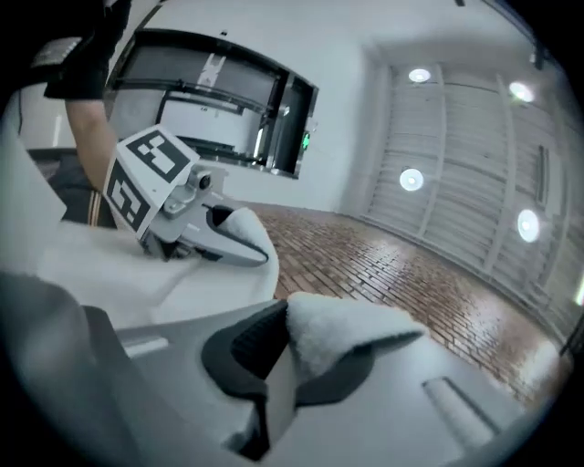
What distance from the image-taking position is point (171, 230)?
10.1 cm

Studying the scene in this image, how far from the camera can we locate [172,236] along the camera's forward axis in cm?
10.0

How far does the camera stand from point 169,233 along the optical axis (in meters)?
0.099
